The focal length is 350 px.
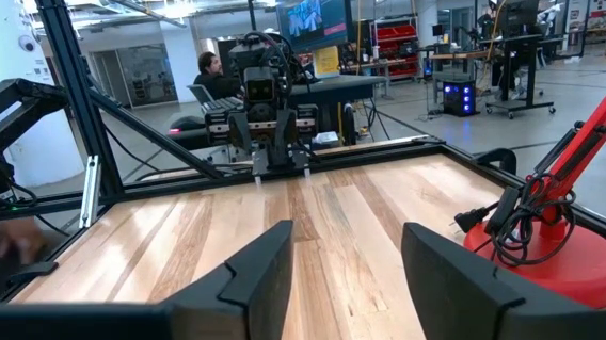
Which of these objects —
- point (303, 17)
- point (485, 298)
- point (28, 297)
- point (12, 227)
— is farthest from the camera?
point (303, 17)

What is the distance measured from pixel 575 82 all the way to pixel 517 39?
163.0cm

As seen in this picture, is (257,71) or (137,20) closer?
(257,71)

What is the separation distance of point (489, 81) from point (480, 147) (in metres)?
2.369

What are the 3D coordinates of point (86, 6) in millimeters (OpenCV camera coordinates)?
(-2929, -2214, 4811)

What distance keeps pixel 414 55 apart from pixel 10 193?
556.4cm

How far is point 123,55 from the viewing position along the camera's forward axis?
5.048m

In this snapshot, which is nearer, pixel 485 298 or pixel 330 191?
pixel 485 298

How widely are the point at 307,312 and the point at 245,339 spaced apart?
0.318 m

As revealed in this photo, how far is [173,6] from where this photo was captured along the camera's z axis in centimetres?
500.3

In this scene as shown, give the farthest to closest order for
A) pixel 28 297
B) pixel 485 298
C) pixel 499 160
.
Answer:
1. pixel 499 160
2. pixel 28 297
3. pixel 485 298

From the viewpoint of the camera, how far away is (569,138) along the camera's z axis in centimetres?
35.6

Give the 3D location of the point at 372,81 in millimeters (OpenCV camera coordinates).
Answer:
(247, -311, 1215)

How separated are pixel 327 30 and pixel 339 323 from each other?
967 millimetres

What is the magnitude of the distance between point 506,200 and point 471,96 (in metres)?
5.041

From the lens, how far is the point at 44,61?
3.873 meters

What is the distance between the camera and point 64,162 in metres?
4.432

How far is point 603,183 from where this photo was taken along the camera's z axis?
2407 mm

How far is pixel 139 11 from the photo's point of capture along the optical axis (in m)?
4.855

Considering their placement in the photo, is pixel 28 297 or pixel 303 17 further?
pixel 303 17

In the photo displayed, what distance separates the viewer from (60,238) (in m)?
0.681

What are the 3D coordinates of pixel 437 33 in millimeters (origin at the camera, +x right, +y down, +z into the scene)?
(2053, -2071, 5193)

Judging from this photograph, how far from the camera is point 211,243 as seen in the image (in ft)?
1.707
